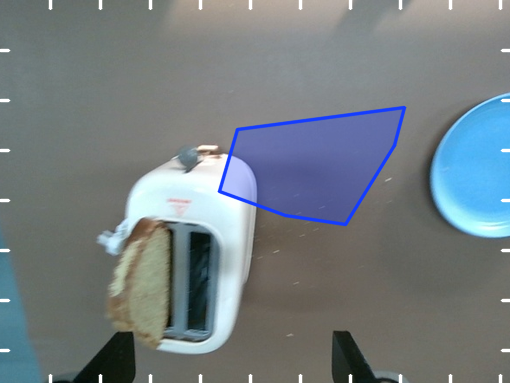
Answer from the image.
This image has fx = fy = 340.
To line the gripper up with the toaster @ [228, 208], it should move 18mm left and 49mm up.
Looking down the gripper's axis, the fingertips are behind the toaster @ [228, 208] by 186mm.
